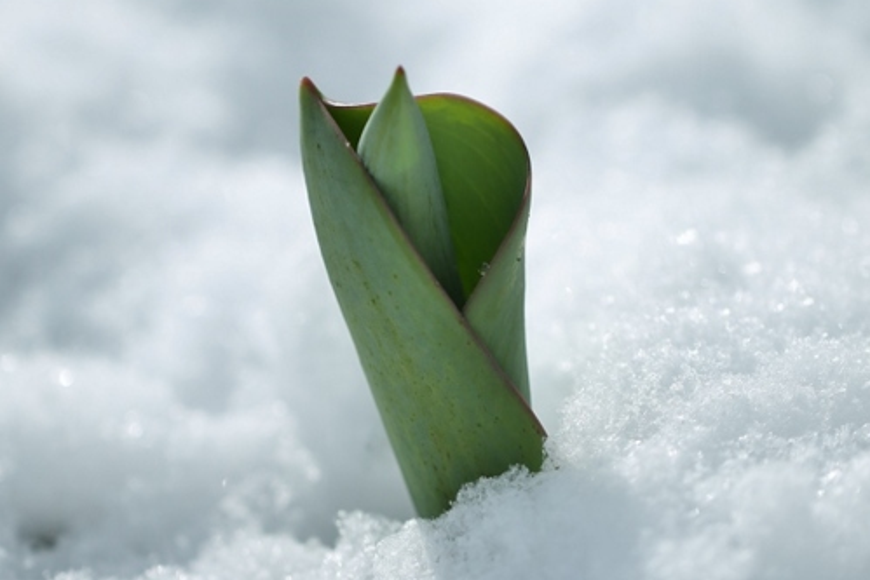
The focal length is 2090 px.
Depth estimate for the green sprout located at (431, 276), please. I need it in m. From the lens, the green sprout located at (431, 276) is about 0.302m away.
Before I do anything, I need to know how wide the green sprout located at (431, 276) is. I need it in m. The green sprout located at (431, 276) measures 0.029m across.
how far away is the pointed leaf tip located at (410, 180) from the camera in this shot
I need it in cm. The pointed leaf tip located at (410, 180) lies at roughly 30.4cm from the camera.
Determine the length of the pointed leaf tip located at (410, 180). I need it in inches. The overall length of the pointed leaf tip located at (410, 180) works out to 1.4in.
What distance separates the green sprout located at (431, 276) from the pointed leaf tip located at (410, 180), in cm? The green sprout located at (431, 276) and the pointed leaf tip located at (410, 180) sit about 1.4cm from each other.
